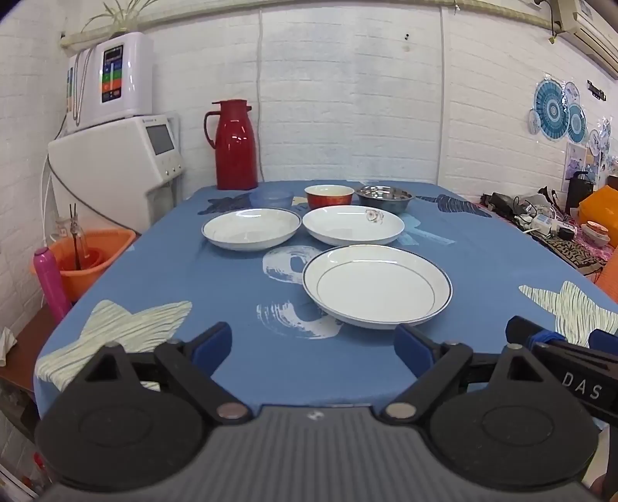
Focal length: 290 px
depth of pixel (249,75)
(Unit: inches) No need to be exact. -> It's about 32 inches away.
Which of these is closer to the viewer: the plain rimmed plate near (251,228) or pixel (503,61)? -> Pretty sure it's the plain rimmed plate near (251,228).
I need to know: is pixel (527,241) nearer the camera than pixel (452,204) is? Reply YES or NO. -> YES
pixel (509,117) further than 20 inches from cam
Reply YES or NO. -> YES
